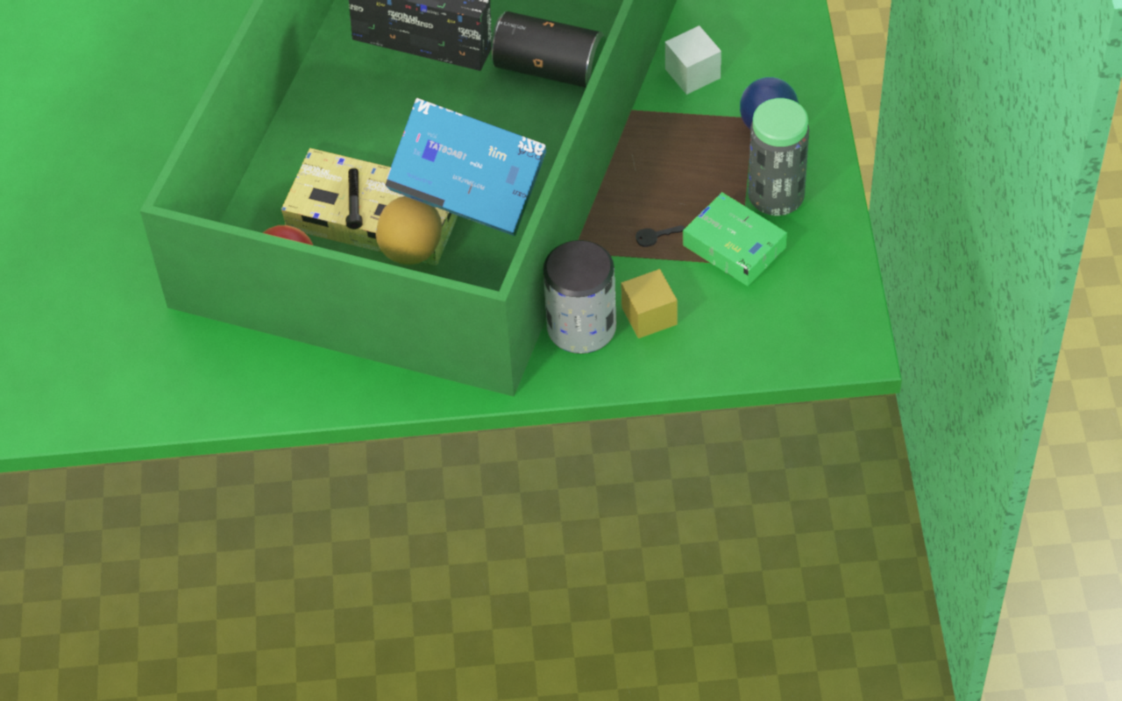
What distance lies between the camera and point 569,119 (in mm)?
2808

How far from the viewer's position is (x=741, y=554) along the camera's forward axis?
3418 mm

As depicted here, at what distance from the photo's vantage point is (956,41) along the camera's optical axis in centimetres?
286.2

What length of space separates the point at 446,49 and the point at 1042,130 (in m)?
0.704

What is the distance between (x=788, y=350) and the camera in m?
2.616

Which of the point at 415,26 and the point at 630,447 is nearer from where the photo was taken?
the point at 415,26

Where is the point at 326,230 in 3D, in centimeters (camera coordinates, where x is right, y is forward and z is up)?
(-25.8, 270.5, 13.3)

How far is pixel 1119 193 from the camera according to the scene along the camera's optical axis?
148.07 inches

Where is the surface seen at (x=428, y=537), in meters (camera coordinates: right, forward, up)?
(-0.187, 3.452, -0.263)

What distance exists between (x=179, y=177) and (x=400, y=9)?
1.116ft

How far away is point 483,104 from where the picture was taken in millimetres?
2825

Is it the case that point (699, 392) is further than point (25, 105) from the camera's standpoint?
No

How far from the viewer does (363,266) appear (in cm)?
248.8

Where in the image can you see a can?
[579,296]

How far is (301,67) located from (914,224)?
2.910 feet

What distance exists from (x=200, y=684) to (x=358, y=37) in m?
0.997

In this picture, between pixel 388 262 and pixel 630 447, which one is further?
pixel 630 447

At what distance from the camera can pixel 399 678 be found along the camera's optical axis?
10.912 feet

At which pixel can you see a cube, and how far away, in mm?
(692,60), 2796 mm
